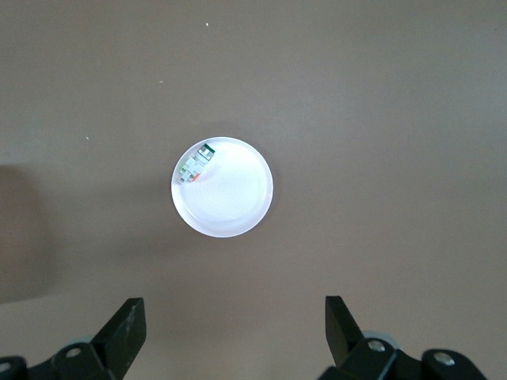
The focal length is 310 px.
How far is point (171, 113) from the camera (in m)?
0.55
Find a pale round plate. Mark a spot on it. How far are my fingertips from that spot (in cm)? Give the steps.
Where the fingertips would meet: at (234, 302), depth ≈ 16.4 cm
Pale round plate: at (224, 203), depth ≈ 57.4 cm
Ahead = object depth − fingertip depth = 57.4 − 16.4 = 41.0 cm
Right of the fingertips ≈ -4.6 cm
Down from the fingertips ≈ -3.6 cm
Total distance = √(ahead² + right² + down²) = √(41.0² + (-4.6)² + (-3.6)²) = 41.4 cm
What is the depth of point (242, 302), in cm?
60.7
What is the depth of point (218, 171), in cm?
56.7
